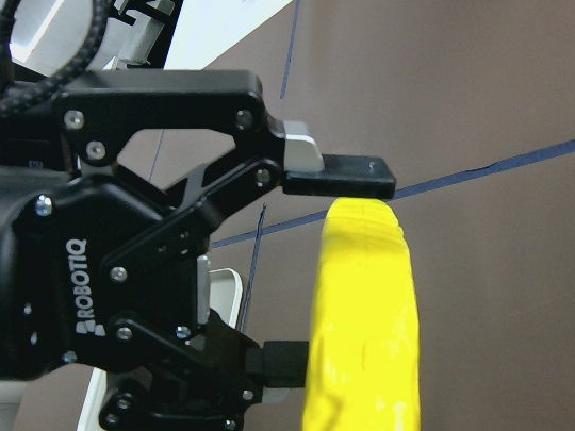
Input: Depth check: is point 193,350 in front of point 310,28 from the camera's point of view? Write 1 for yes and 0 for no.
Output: 1
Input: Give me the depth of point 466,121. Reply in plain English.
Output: It's roughly 439 millimeters from the lens.
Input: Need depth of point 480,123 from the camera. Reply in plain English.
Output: The depth is 426 millimeters.
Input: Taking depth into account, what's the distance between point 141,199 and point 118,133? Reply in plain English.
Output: About 25 millimeters, straight-line.
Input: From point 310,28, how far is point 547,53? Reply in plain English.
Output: Estimated: 388 millimeters.
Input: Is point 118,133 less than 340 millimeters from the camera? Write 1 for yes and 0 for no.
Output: 1
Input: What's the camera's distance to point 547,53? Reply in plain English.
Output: Point 547,53 sits about 400 millimeters away.
